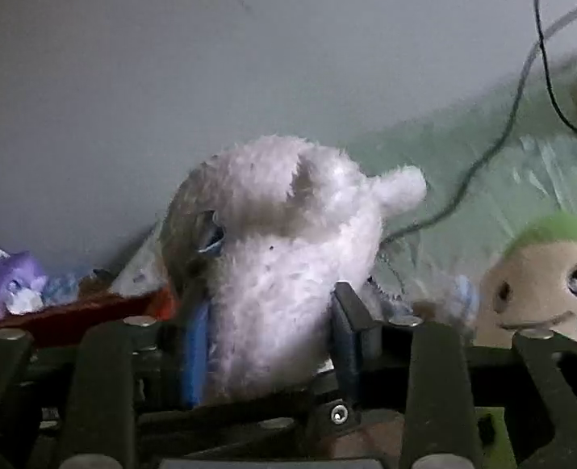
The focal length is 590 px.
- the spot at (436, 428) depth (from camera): 0.069 m
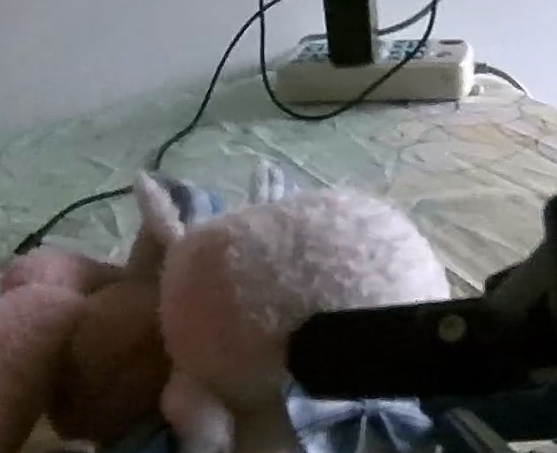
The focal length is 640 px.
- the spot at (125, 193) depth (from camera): 0.412 m
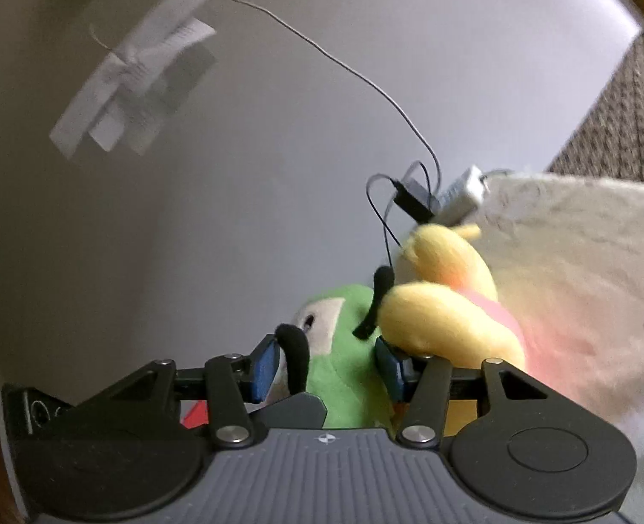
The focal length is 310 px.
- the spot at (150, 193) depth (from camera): 0.757 m
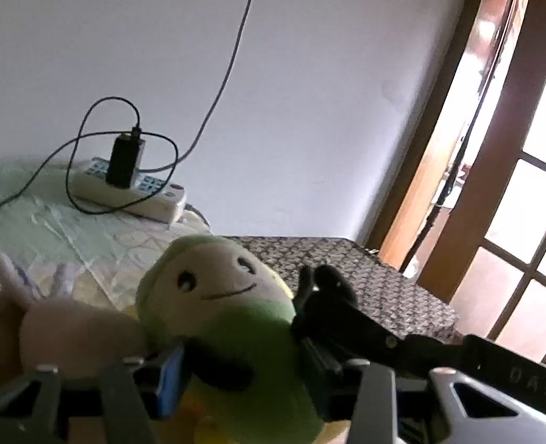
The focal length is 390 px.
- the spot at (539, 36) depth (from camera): 1.060 m
